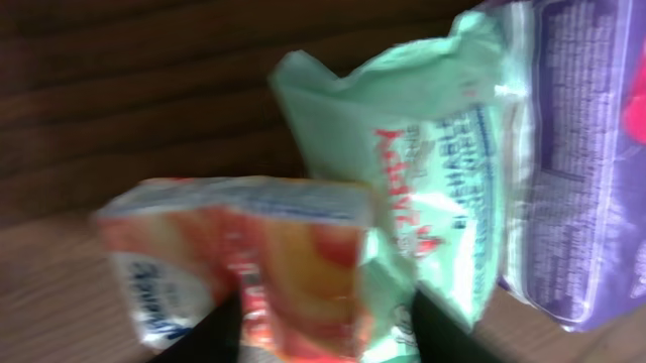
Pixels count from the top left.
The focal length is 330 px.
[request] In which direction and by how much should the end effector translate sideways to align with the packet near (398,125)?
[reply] right by 0.020m
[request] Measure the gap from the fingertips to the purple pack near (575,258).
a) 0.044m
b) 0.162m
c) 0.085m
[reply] c
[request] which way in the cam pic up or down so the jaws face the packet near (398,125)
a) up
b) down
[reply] a
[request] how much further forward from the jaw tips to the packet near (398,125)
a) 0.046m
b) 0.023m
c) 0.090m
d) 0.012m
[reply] d
